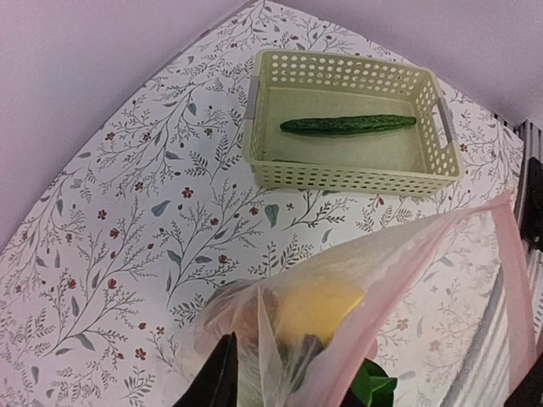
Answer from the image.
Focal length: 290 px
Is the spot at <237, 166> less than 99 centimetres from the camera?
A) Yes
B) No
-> A)
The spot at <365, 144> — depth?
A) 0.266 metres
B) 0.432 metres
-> B)
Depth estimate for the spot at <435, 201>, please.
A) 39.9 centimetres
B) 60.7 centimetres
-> A)
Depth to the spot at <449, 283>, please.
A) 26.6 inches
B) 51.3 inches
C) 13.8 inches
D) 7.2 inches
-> C)
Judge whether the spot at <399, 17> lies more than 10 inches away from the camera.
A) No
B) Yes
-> B)
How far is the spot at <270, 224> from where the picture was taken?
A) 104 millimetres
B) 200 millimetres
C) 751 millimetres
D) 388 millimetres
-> D)
